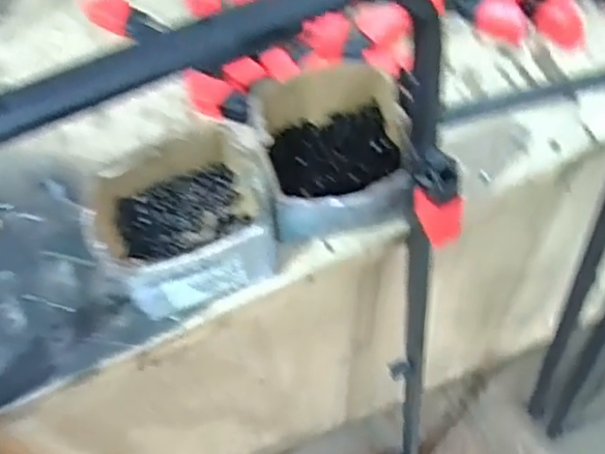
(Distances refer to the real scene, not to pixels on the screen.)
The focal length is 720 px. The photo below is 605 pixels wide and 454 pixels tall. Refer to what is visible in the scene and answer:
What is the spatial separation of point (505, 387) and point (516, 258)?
19.24 inches

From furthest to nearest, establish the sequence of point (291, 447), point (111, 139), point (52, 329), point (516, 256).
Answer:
point (291, 447)
point (516, 256)
point (111, 139)
point (52, 329)

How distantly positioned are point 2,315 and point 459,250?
520 mm

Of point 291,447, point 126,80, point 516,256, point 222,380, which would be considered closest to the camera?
point 126,80

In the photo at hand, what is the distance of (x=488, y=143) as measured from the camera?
77.4 centimetres

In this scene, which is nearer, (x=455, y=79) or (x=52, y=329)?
(x=52, y=329)

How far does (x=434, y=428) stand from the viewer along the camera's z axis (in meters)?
1.41

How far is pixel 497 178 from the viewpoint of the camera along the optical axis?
773 mm

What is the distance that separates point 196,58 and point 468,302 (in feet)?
2.63

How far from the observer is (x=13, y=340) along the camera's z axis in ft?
2.28

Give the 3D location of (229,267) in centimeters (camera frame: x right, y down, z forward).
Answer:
(-6.6, 3.7, 65.6)

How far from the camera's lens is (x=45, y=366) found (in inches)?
26.52

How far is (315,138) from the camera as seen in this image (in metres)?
0.78

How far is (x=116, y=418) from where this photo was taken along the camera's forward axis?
0.84m

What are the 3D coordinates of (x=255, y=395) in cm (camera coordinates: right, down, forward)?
(-6.6, 23.6, 101.0)

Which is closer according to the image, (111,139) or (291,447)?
(111,139)

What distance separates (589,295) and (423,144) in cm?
58.6

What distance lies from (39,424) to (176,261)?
0.936 ft

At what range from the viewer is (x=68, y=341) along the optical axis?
68.3cm

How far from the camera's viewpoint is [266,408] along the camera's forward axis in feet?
3.55

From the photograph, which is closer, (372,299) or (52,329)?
(52,329)

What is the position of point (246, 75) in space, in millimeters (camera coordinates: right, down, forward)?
(-64, -173, 820)

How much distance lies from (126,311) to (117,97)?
33.1 cm
